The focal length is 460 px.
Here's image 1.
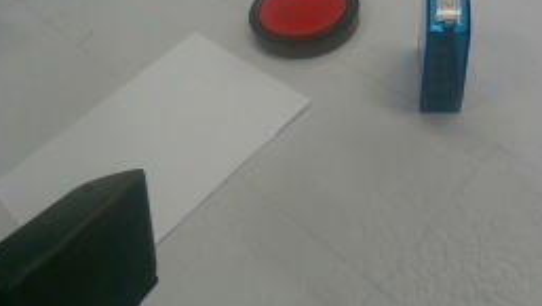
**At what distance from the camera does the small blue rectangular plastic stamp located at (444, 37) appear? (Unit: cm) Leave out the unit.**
19.3

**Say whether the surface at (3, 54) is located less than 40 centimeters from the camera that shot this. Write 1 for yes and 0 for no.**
1

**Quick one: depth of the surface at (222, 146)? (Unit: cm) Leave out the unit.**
24.9

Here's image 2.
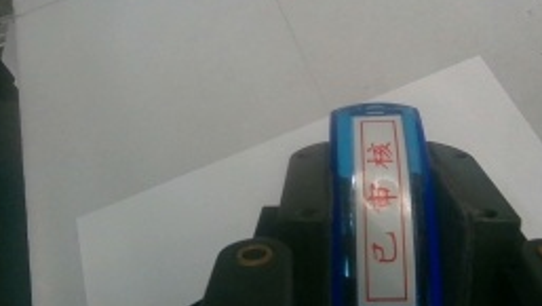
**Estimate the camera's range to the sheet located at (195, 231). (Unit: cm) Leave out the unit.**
14.9

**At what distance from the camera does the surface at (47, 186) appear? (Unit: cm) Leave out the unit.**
17.0

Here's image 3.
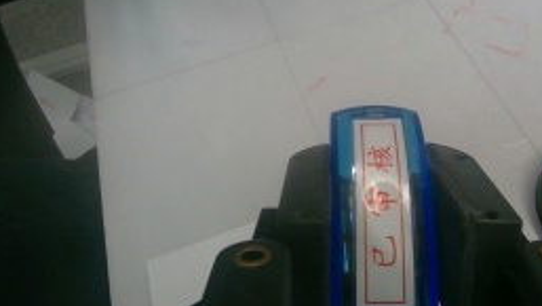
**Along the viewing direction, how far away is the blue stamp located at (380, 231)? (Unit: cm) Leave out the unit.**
8.5

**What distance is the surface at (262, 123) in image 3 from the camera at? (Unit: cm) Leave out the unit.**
23.6

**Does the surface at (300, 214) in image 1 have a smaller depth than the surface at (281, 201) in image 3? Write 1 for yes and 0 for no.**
0

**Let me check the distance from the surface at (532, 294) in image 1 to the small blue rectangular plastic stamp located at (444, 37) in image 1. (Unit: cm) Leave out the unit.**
11.4

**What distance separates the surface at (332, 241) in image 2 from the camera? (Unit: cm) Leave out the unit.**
8.0

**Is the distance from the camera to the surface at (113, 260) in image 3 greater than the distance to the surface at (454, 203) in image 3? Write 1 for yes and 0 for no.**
1

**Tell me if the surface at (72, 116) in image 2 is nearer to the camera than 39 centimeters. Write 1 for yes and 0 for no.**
1

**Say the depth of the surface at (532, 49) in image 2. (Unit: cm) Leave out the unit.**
15.0

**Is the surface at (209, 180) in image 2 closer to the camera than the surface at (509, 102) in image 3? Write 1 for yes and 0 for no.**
1

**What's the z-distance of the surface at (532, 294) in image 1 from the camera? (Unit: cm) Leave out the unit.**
16.8

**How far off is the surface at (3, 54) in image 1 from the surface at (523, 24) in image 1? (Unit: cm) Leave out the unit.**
34.2

